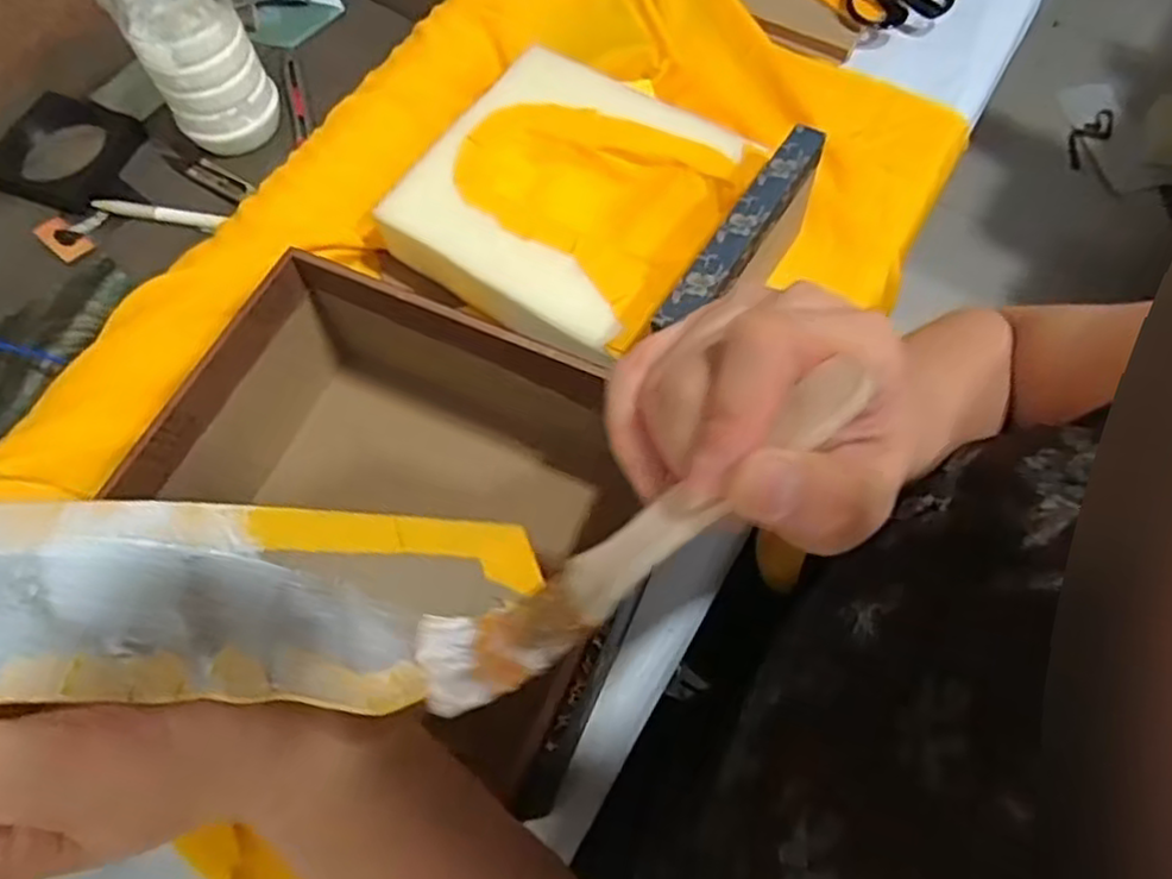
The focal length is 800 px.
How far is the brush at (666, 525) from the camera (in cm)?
20.7
